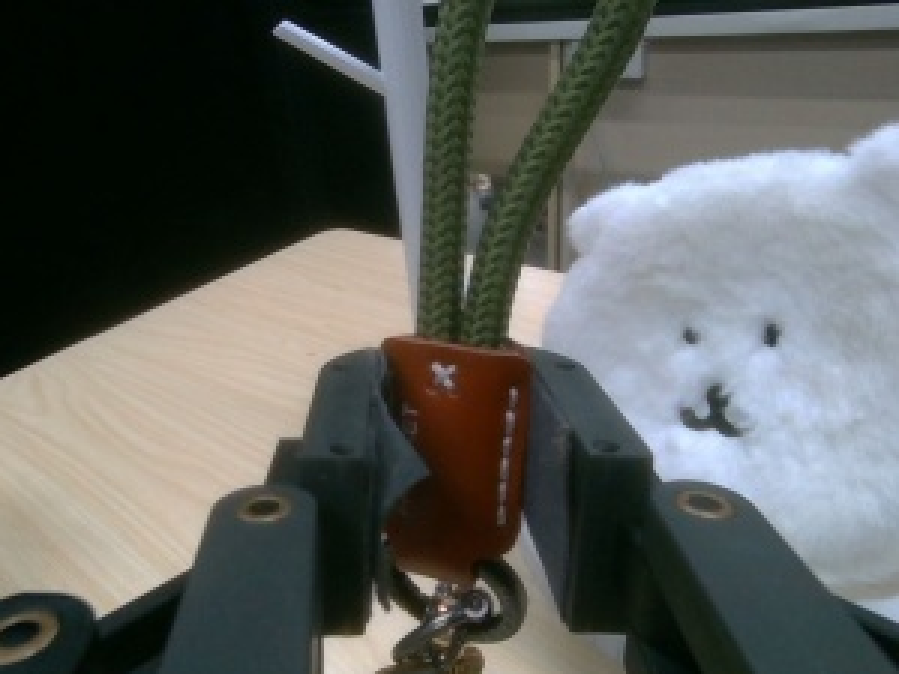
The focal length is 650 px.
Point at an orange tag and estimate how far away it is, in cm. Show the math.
Position in the image: (462, 384)
Endpoints: (442, 581), (458, 344)
Size in the image = sqrt((458 - 442)^2 + (581 - 344)^2) = 238 px
True size: about 3.5 cm
Depth = focal length * true size / size in the image = 650 * 3.5 / 238 = 9.6 cm
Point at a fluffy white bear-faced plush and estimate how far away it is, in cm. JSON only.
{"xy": [783, 313], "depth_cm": 18.6}
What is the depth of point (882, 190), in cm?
16.1
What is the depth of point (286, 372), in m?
0.444
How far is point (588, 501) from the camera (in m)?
0.074
